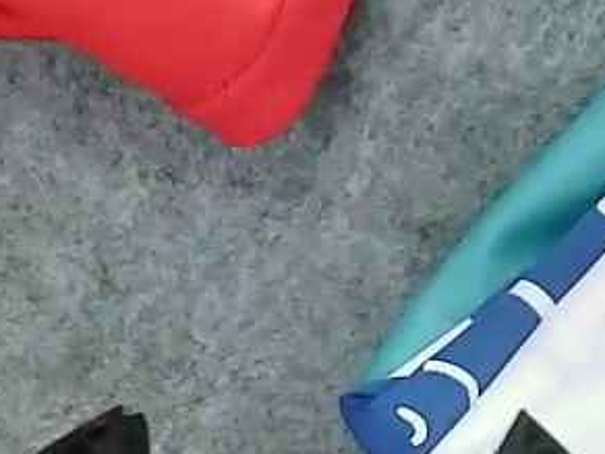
[request] So how far away from us is the spot at pixel (415,301) in this picture?
[reply] About 0.226 metres from the camera.
[request] What distance is the spot at pixel (266,405) from the camera at?
[reply] The spot at pixel (266,405) sits about 0.233 metres away.
[request] distance camera the spot at pixel (135,202)
[reply] It's 0.213 metres away.
[request] What's the camera's distance to the spot at pixel (65,405)?
[reply] Estimated at 0.223 metres.
